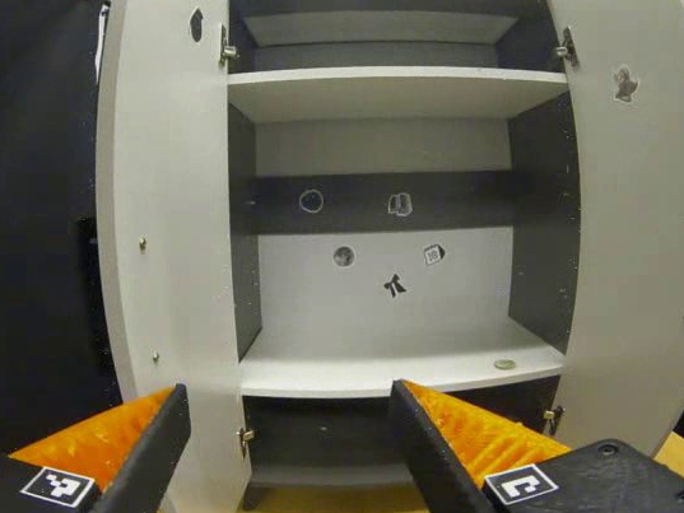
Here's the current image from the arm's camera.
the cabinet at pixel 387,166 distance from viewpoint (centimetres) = 71.5
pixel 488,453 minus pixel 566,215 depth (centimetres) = -43.1
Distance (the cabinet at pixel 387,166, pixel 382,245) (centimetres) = 16.1
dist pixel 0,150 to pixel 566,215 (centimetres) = 108.5
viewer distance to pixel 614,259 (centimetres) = 41.4
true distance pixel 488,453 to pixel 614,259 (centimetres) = 42.5
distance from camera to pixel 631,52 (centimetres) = 30.6
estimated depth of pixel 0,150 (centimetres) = 63.8
